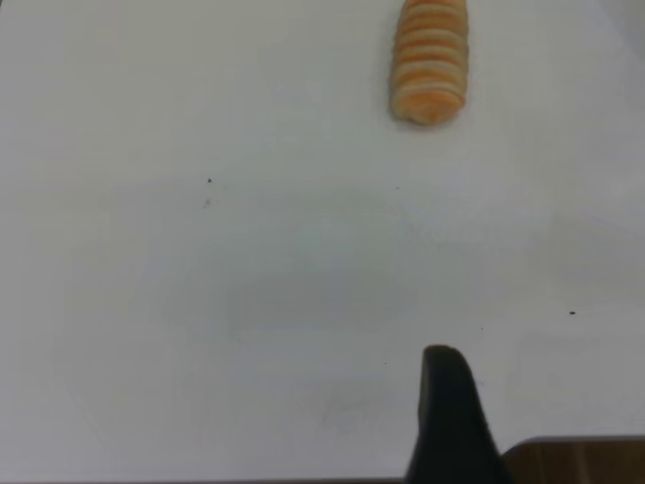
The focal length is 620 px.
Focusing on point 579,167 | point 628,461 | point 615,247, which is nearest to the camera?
point 628,461

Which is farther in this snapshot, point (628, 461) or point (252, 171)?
point (252, 171)

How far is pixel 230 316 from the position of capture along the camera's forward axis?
1.505 feet

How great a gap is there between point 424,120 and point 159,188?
229 mm

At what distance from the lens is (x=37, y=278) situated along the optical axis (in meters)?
0.469

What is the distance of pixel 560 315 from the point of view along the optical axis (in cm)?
46.5

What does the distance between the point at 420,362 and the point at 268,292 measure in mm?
355

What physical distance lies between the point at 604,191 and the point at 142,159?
38.4 centimetres

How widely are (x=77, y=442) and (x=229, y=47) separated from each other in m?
0.361

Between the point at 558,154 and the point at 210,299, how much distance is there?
31.6 cm

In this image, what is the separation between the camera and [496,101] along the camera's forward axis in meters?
0.554

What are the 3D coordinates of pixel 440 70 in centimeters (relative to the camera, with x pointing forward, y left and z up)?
(51.2, -9.2, 14.9)

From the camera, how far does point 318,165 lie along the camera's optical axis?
1.706 feet

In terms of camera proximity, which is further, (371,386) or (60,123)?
(60,123)

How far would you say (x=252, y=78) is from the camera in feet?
1.836

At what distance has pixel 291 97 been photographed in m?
0.551

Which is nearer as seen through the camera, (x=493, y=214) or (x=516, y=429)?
(x=516, y=429)

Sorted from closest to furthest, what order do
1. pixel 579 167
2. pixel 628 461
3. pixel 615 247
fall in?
pixel 628 461 → pixel 615 247 → pixel 579 167

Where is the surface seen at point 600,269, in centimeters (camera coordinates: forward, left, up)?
(48.3, -21.0, -1.5)

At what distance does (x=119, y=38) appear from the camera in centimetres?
57.6

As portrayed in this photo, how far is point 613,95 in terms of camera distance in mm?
559

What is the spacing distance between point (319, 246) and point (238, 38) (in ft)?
0.753

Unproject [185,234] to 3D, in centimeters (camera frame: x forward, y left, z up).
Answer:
(48.8, 11.3, 1.2)
